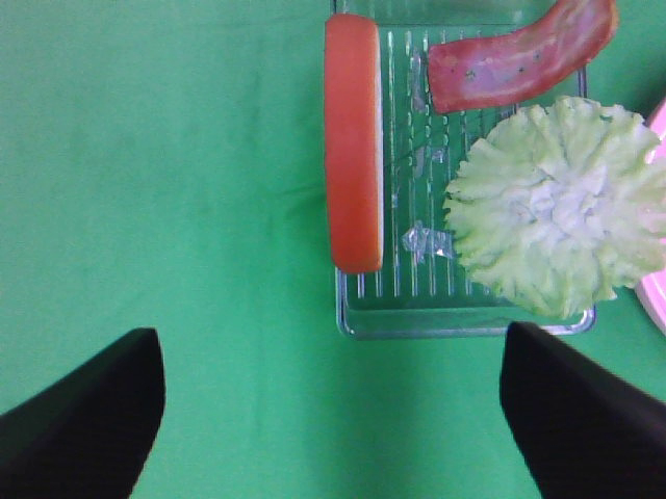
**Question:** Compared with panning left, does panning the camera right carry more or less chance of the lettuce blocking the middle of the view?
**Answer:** more

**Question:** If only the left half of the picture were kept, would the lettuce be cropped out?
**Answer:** yes

